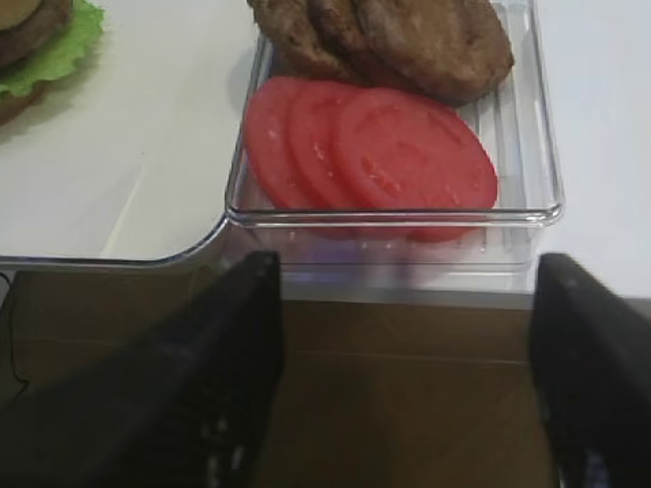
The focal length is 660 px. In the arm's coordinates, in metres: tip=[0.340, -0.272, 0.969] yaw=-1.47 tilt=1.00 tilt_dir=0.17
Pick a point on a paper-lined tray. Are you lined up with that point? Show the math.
Paper-lined tray: pixel (108, 187)
Where the gripper would land if it went straight down: (446, 473)
Error right in the image ≈ -0.160 m
Error up in the image ≈ 0.130 m
Image right, in the arm's axes = (cos(yaw), sin(yaw)) = (cos(-1.47), sin(-1.47)) = (0.101, -0.995)
Image up, in the arm's axes = (-sin(yaw), cos(yaw)) = (0.995, 0.101)
Move = error right × image right + error up × image up = -0.160 × (0.101, -0.995) + 0.130 × (0.995, 0.101) = (0.113, 0.172) m
New position = tip + move = (0.340, -0.272) + (0.113, 0.172) = (0.453, -0.100) m
Distance to move = √(0.113² + 0.172²) = 0.206 m
Lined up (within 0.02 m)? 0.206 ≥ 0.02, so no
